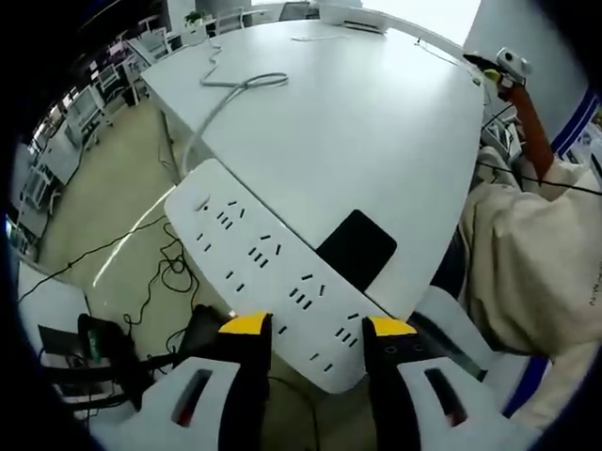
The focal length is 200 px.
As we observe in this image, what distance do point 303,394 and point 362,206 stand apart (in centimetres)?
93.1

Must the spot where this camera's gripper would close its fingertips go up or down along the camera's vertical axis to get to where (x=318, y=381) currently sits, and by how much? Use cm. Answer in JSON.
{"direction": "down", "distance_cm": 5.8}

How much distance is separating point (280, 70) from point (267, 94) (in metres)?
0.108

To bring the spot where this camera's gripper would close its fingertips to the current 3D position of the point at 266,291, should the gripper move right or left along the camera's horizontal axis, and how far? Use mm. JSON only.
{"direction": "left", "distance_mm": 30}

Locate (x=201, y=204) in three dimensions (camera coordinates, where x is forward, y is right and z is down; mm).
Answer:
(149, -97, -18)

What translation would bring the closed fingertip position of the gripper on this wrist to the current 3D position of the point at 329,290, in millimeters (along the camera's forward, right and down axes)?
(5, 13, -6)

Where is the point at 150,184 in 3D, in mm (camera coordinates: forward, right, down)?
(1021, -1168, -289)

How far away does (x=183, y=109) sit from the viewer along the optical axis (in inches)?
8.96

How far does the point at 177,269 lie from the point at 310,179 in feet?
3.247

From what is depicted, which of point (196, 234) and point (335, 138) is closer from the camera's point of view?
point (196, 234)

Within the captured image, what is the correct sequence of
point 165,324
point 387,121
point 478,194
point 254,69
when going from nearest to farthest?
1. point 387,121
2. point 254,69
3. point 478,194
4. point 165,324

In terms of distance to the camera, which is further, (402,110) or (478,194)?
(478,194)

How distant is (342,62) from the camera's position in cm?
33.2

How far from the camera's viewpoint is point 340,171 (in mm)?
187

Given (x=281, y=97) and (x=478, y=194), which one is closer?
(x=281, y=97)

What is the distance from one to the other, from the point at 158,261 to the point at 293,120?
107.9cm

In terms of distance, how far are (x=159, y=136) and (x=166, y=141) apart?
1.93 inches

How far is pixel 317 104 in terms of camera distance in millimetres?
235

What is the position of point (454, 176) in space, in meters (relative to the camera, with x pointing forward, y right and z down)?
(0.206, 0.184, -0.064)

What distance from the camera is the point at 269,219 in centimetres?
14.7

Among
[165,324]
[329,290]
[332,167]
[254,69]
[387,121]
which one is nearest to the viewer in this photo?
[329,290]

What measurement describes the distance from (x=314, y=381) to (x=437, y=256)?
0.150 m

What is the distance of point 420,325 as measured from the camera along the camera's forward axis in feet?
0.733

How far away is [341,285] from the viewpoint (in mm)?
131

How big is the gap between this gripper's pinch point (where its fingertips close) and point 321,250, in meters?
0.043

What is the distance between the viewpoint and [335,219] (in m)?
0.166

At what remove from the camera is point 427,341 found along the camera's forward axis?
0.069m
